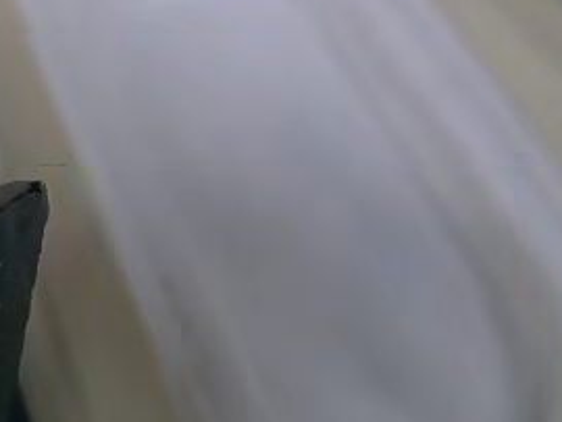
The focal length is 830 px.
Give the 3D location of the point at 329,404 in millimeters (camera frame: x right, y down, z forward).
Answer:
(8, 32, 142)

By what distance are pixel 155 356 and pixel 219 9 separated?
0.085 meters

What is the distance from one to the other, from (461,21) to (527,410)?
95 mm

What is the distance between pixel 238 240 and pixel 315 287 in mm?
17

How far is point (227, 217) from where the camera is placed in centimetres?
15.7

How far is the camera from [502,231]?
169 mm

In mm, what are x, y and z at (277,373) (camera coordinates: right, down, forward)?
(-1, 27, 142)

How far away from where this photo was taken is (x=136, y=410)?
135 mm

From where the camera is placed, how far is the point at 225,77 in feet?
0.576

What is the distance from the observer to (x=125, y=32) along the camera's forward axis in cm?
17.7

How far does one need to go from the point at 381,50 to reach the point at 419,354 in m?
0.073

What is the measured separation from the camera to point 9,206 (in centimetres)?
9.0

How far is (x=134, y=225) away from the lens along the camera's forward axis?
0.500 feet

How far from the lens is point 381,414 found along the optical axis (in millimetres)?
143

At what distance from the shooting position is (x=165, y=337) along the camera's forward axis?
14.2 centimetres

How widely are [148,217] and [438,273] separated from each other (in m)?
0.056

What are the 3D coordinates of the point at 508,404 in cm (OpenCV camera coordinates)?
(4.0, 3.4, 14.9)
